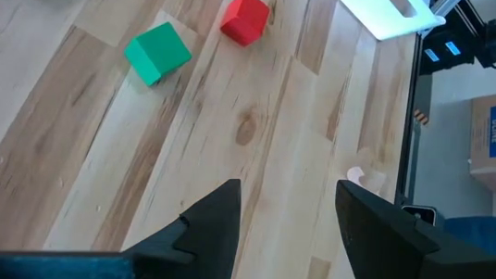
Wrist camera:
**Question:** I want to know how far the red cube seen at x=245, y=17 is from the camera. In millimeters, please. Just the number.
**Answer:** 257

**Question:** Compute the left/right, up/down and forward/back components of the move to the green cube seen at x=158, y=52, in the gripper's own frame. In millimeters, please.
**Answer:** 86 left, then 44 up, then 121 forward

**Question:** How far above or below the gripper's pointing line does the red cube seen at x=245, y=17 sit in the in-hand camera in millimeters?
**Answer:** 69 up

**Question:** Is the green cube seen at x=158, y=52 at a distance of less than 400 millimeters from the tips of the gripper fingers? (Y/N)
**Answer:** Y.

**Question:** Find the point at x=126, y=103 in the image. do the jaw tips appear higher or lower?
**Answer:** Lower.

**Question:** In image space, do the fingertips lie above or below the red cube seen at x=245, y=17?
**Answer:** Below.

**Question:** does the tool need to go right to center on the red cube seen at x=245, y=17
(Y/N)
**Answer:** N.

